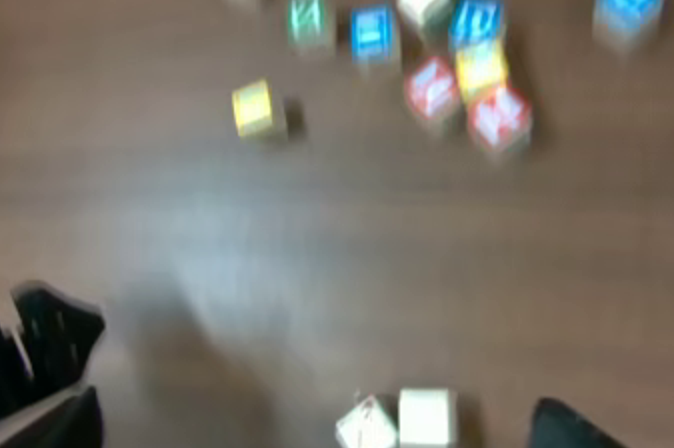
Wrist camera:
Input: Suppose I mirror this picture across its horizontal axis. Would the blue cube seen at column 477, row 29 then appear on the right or left?
Output: right
Input: If this photo were mirrored left to right, would the blue cube seen at column 477, row 29 end up on the left half?
Output: yes
